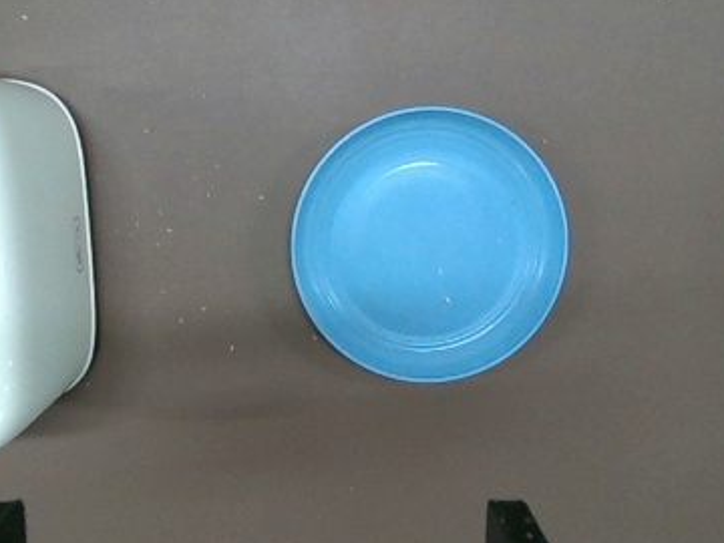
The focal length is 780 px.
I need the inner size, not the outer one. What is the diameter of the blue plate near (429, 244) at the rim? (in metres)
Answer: 0.187
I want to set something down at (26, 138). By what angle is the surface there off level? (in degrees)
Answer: 88
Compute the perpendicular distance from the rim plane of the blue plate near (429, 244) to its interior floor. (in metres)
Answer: 0.017
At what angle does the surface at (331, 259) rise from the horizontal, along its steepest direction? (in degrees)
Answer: 12
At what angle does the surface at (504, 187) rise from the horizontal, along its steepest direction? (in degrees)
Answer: 13
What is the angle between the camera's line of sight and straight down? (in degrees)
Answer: 10
